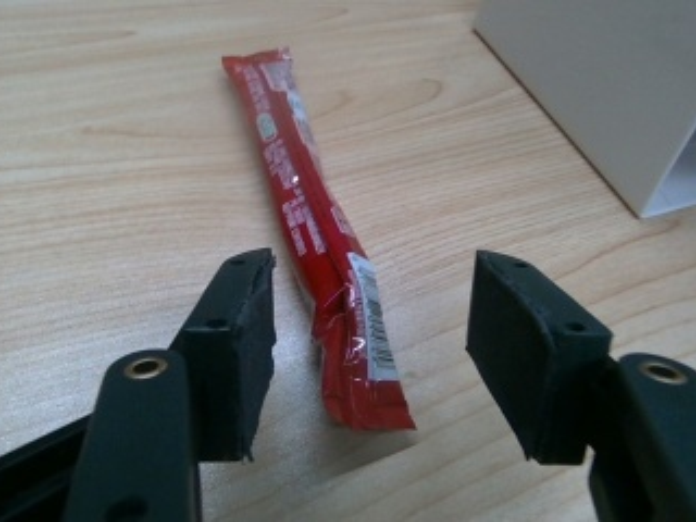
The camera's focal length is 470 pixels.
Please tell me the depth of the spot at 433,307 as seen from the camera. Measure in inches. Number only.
5.4
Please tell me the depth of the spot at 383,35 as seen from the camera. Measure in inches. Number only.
8.6
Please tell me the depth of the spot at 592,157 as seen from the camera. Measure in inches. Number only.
7.2
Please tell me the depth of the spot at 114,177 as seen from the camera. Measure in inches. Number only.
5.8
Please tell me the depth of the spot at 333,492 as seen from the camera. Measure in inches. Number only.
4.2
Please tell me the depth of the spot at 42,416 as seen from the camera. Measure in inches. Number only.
4.1
